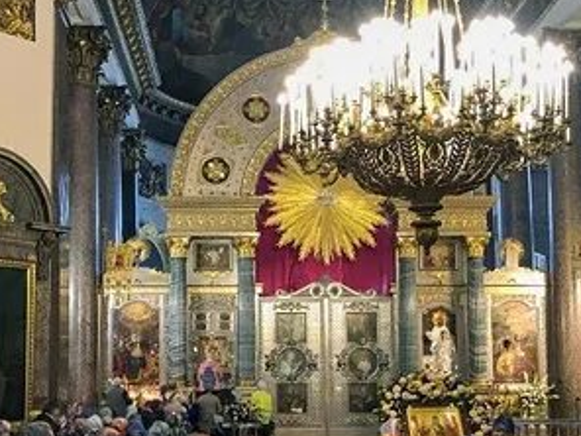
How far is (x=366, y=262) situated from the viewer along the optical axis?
23.2m

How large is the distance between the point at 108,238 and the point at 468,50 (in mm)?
14891

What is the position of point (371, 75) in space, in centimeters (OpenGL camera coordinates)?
(70, 122, -883)

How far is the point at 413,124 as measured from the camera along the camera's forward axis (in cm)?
828

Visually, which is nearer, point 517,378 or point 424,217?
point 424,217

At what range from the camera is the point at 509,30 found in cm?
909

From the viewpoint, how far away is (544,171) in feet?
73.5

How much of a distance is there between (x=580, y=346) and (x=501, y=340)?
3.43 metres

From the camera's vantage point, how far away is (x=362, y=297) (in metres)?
22.7

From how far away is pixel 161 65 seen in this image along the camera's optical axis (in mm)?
29658

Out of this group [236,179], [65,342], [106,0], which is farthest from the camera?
[236,179]

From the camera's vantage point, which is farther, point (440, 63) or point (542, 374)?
point (542, 374)

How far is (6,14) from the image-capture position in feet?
43.2

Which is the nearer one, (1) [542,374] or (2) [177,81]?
(1) [542,374]

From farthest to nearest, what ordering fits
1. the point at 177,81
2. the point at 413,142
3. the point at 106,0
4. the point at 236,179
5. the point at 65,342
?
the point at 177,81 → the point at 236,179 → the point at 106,0 → the point at 65,342 → the point at 413,142

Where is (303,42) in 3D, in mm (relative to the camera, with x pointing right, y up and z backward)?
(281, 3877, -22676)

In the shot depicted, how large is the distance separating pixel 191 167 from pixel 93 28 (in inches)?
218

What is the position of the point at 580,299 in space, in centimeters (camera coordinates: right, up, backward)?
(506, -143, -1750)

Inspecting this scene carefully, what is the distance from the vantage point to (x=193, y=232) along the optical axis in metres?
22.5

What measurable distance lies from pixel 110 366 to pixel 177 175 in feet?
15.2

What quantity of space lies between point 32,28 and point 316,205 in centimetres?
1085

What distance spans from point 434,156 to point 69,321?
30.5 ft

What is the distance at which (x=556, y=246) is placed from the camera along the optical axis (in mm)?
18020
